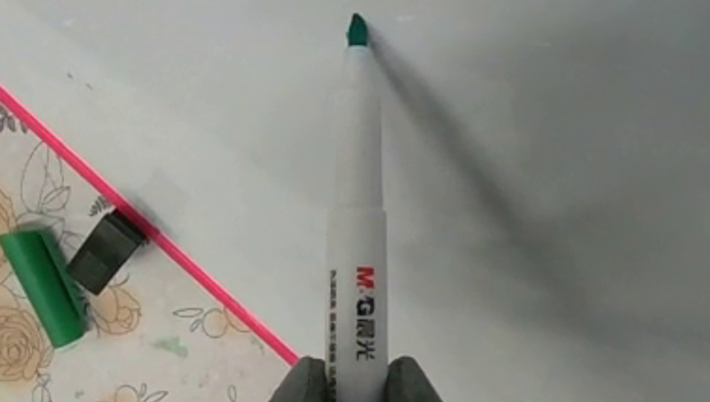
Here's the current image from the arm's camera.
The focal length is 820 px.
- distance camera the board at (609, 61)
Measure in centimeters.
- 13.0 centimeters.
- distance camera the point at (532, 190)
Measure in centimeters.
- 15.6 centimeters.
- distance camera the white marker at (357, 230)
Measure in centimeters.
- 13.5 centimeters.
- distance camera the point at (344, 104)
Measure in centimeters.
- 14.6 centimeters.
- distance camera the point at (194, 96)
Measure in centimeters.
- 19.5 centimeters.
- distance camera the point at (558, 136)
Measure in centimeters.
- 14.4 centimeters.
